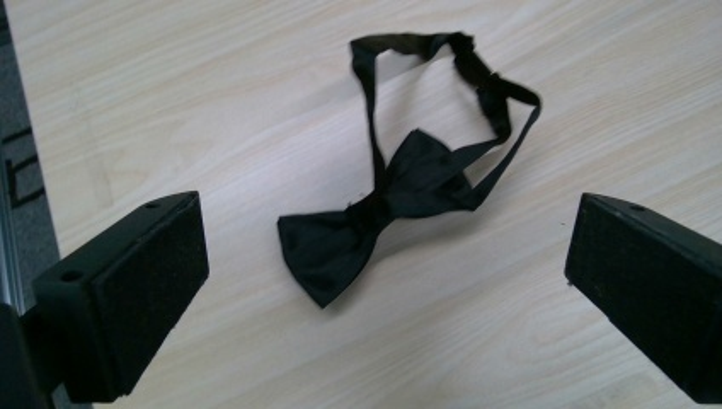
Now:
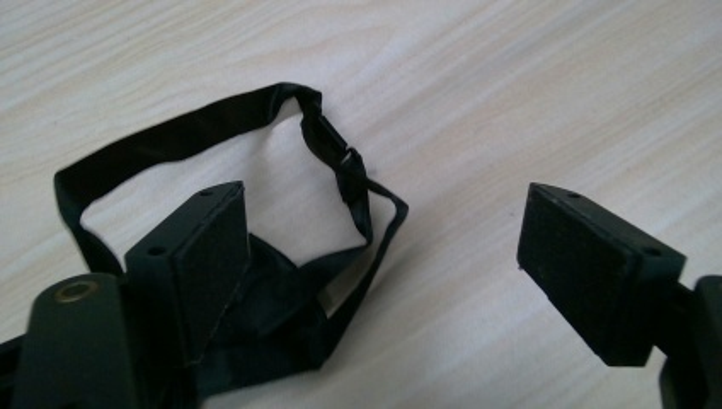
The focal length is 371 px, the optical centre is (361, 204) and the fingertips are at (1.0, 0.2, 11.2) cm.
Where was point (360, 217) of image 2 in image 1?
[499, 123]
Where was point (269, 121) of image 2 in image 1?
[428, 60]
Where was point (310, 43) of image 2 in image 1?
[459, 8]
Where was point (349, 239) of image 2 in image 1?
[489, 137]
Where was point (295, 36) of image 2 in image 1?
[448, 3]
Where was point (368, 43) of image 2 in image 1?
[503, 8]
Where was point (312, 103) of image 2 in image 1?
[466, 43]
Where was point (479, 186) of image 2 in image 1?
[587, 111]
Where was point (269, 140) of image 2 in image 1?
[427, 72]
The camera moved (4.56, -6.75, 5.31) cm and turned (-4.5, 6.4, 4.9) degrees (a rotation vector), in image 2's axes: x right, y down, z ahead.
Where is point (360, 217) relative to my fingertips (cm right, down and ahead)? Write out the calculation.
In image 1: (499, 123)
Lens distortion: small
Corrected for the turn = (499, 123) rotated by (4.5, -6.4, -4.9) degrees = (447, 85)
Shift in y = 85 - 217 = -132 px
Pixels from centre = 85 - 204 = -119 px
Depth = (focal length * move down - pixels from centre * move ahead) / shift = (371 * (-6.75) - (-119) * 5.31) / (-132) = (-2504.25 - (-631.89)) / (-132) = -1872.36 / (-132) = 14.2 cm
Right of the camera = (x - centre x) * depth / focal length = (360 - 361) * 14.2 / 371 = 0.0 cm
Down from the camera = (y - centre y) * depth / focal length = (217 - 204) * 14.2 / 371 = 0.5 cm
Offset = (right, down, depth) - fingertips = (0.0, 0.5, 14.2) - (1.0, 0.2, 11.2) = (-1.0, 0.3, 3.0) cm
Would the fingertips close on that exact spot? no
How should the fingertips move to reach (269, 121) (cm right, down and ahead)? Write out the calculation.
In image 1: (428, 60)
Lens distortion: small
Corrected for the turn = (428, 60) rotated by (4.5, -6.4, -4.9) degrees = (373, 24)
Shift in x = 373 - 269 = 104 px
Pixels from centre = 373 - 361 = 12 px
Depth = (focal length * move right - pixels from centre * move ahead) / shift = (371 * 4.56 - 12 * 5.31) / 104 = (1691.76 - 63.72) / 104 = 1628.04 / 104 = 15.7 cm
Right of the camera = (x - centre x) * depth / focal length = (269 - 361) * 15.7 / 371 = -3.9 cm
Down from the camera = (y - centre y) * depth / focal length = (121 - 204) * 15.7 / 371 = -3.5 cm
Offset = (right, down, depth) - fingertips = (-3.9, -3.5, 15.7) - (1.0, 0.2, 11.2) = (-4.9, -3.7, 4.5) cm
Would the fingertips close on that exact spot? no
